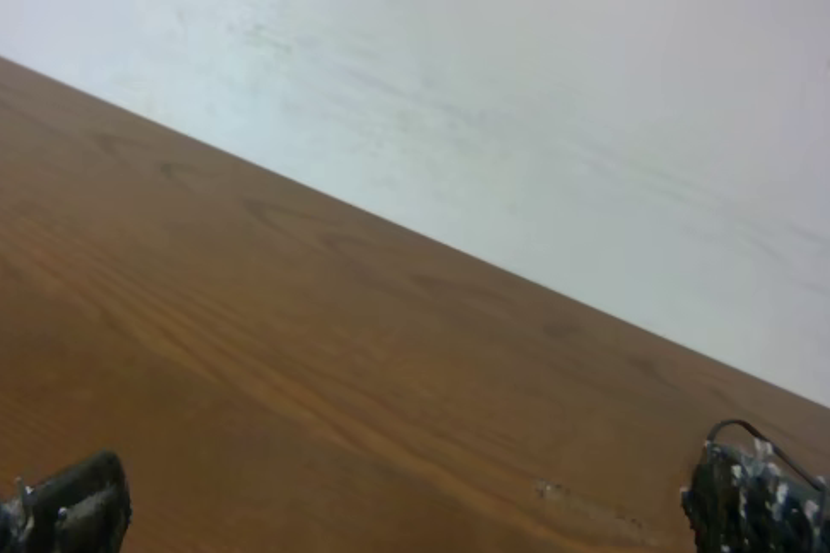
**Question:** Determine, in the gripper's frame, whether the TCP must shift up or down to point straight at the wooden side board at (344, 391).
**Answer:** down

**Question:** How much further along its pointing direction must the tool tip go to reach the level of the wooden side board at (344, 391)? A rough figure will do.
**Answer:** 25 cm

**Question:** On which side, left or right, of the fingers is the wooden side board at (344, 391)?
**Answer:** left

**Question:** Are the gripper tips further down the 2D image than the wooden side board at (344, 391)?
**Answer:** yes

